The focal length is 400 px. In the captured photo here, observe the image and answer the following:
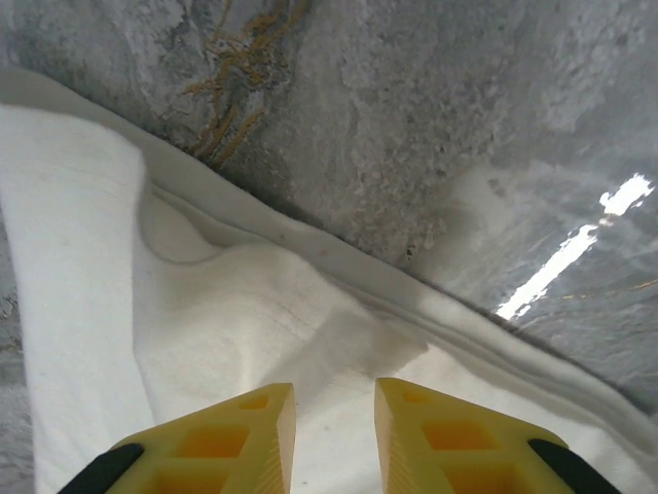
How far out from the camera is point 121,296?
0.124 metres

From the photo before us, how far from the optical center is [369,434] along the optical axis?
0.134m

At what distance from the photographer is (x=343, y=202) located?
10.2cm

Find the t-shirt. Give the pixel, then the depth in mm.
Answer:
(258, 341), 115 mm

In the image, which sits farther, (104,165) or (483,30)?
(104,165)

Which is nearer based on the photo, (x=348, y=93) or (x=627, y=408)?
(x=348, y=93)

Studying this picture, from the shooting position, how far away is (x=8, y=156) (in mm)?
105

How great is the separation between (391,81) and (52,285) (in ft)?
0.402

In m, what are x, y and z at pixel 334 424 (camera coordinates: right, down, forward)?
(0.001, 0.058, 0.132)

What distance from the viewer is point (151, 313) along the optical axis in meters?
0.114

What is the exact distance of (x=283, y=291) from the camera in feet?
0.358

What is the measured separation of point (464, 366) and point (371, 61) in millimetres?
80

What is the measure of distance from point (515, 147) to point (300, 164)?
4.9 centimetres

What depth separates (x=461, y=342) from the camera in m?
0.110

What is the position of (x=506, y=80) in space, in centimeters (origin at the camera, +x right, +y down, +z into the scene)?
(3.5, -3.3, 7.9)

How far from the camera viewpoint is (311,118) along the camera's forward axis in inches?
3.66

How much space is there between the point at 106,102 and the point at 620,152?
121mm
